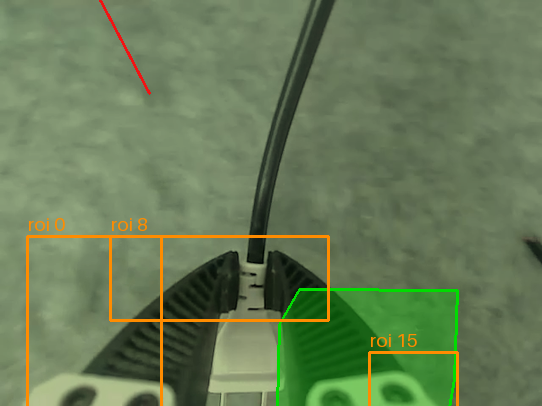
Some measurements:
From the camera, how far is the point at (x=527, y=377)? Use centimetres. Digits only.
16.1
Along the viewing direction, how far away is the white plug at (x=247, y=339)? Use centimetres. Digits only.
12.5
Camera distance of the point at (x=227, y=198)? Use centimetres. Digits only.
15.4
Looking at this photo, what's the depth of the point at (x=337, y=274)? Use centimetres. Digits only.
15.6
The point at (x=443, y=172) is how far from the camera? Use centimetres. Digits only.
15.9
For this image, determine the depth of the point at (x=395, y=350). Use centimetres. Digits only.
15.8
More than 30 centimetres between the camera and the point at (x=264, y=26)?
No.
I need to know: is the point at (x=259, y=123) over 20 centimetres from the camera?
No.
